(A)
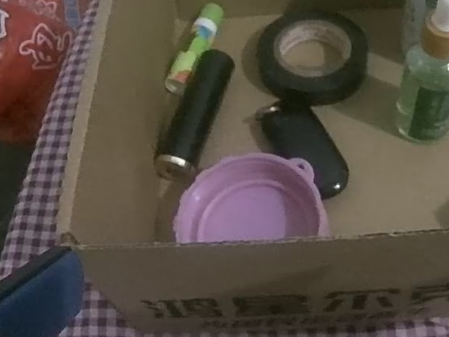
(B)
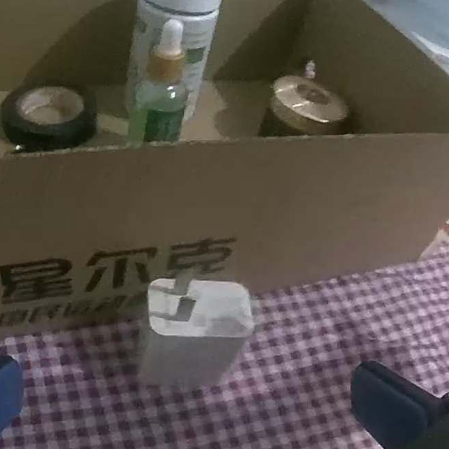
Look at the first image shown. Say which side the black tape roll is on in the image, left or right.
Right
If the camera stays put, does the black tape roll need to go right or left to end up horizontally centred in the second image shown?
Right
